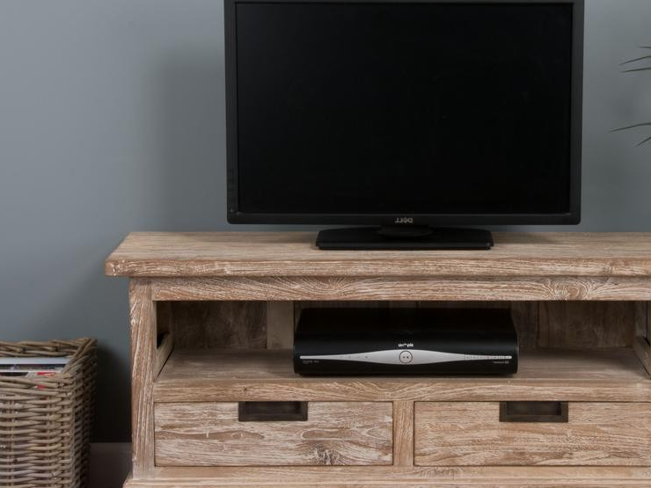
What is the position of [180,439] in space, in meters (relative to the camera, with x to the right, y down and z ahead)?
(-0.30, 0.40, 2.16)

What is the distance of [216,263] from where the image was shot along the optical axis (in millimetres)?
2052

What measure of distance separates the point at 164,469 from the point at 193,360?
263 millimetres

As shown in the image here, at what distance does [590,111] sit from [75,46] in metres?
1.17

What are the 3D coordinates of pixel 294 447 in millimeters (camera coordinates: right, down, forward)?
(-63, 418, 2145)

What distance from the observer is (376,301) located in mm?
2402

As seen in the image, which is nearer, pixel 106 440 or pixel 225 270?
pixel 225 270

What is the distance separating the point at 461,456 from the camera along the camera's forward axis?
2.12 meters

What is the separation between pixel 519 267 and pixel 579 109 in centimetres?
37

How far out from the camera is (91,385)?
2353 millimetres

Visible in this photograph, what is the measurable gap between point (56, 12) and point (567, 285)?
1.28 meters

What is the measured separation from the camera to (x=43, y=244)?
2.44 m

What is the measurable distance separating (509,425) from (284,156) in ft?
2.39

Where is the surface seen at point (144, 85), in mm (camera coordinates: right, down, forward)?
(-407, -359, 2375)

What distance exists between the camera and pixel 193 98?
2.38m

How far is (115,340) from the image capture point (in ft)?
8.11

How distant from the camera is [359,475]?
2.13 meters

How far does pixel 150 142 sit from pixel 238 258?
48 centimetres

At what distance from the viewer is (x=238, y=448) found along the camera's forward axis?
2.16m

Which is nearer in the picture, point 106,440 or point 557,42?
point 557,42
